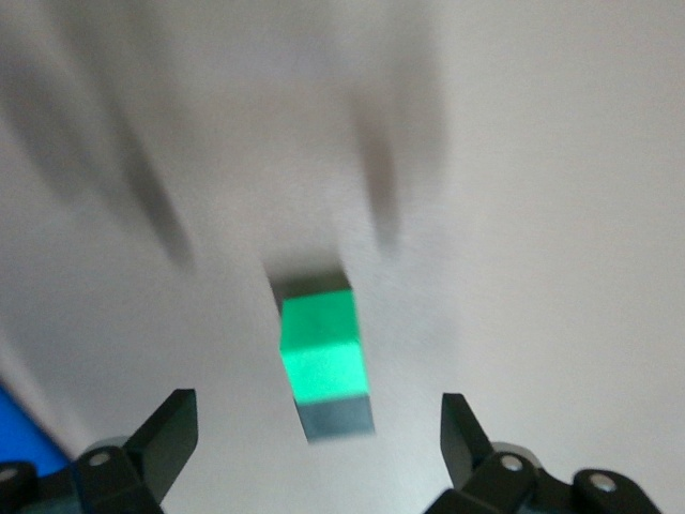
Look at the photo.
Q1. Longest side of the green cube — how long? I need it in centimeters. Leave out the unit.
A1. 4.5

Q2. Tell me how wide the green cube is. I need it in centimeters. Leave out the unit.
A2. 3.0

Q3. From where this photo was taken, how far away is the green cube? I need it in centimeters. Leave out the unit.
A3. 15.6

